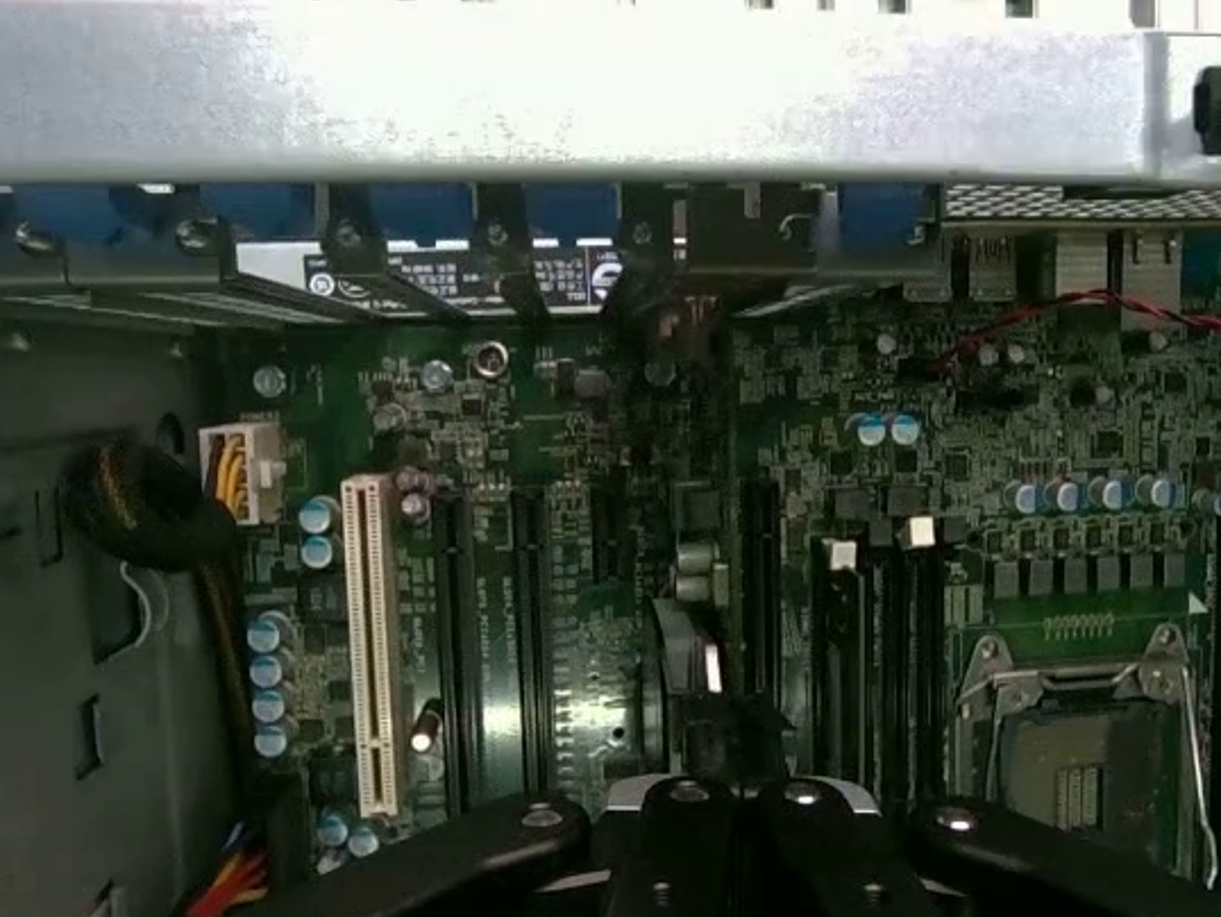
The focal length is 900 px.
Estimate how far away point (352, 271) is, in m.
0.127
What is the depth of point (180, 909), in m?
0.191
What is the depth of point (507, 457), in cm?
23.6
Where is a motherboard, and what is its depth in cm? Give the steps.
Location: (929, 514)
Opposite edges: (249, 547), (1213, 555)
Apparent span = sqrt((1213 - 249)**2 + (555 - 547)**2) = 964 px
True span ~ 27.2 cm
Distance from the camera = focal length * true span / apparent span = 900 * 27.2 / 964 = 25.4 cm
